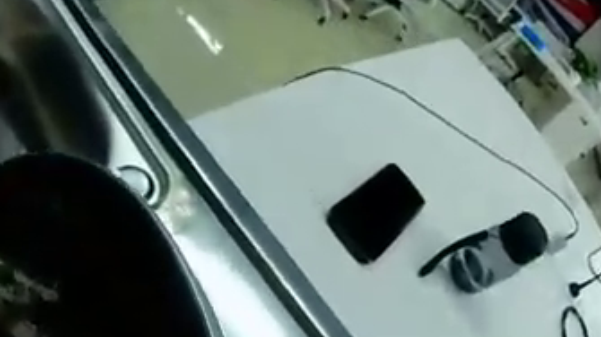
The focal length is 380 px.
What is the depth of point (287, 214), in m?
0.394
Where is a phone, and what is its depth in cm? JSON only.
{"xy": [370, 217], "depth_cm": 42.8}
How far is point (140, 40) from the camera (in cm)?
160.4
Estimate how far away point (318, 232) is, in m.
0.398
